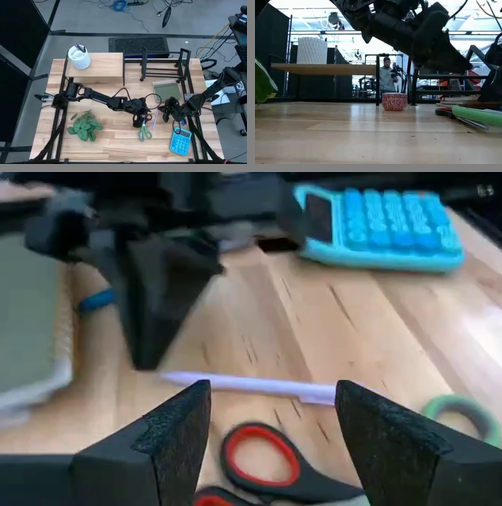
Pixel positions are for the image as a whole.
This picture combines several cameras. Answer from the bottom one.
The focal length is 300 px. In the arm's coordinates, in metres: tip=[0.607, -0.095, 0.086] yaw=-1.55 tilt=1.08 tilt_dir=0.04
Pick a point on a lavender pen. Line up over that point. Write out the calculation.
Lavender pen: pixel (248, 385)
Going straight down, the gripper lands at: (272, 470)
Gap right in the image: about -0.014 m
Gap up in the image: about 0.054 m
Image right, in the arm's axes = (cos(yaw), sin(yaw)) = (cos(-1.55), sin(-1.55)) = (0.021, -1.000)
Image up, in the arm's axes = (-sin(yaw), cos(yaw)) = (1.000, 0.021)
Move = gap right * image right + gap up * image up = -0.014 * (0.021, -1.000) + 0.054 * (1.000, 0.021) = (0.054, 0.015) m
New position = tip + move = (0.607, -0.095) + (0.054, 0.015) = (0.661, -0.080) m
Length of the move = sqrt(0.054^2 + 0.015^2) = 0.056 m
Lined up before the move (within 0.02 m)? 0.056 >= 0.02, so no
